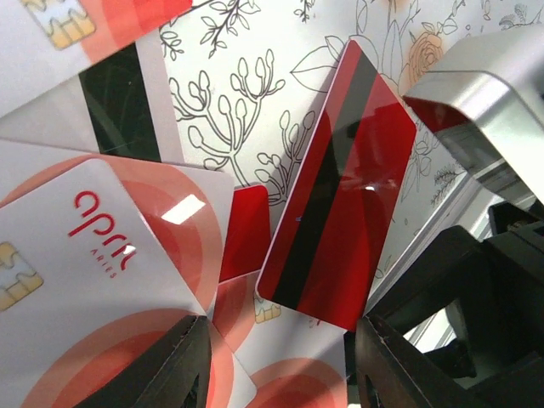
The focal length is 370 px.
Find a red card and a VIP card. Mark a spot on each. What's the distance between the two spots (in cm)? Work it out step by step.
Red card: pixel (326, 246), depth ~ 11.9 cm
VIP card: pixel (53, 291), depth ~ 7.5 cm
Gap in the image plane ~ 6.2 cm
Depth gap = 11.9 - 7.5 = 4.4 cm
Total distance = sqrt(gap in the image plane**2 + depth gap**2) = sqrt(6.2**2 + 4.4**2) = 7.6 cm
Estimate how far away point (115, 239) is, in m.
0.081
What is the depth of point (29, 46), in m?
0.065
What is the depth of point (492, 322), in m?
0.128
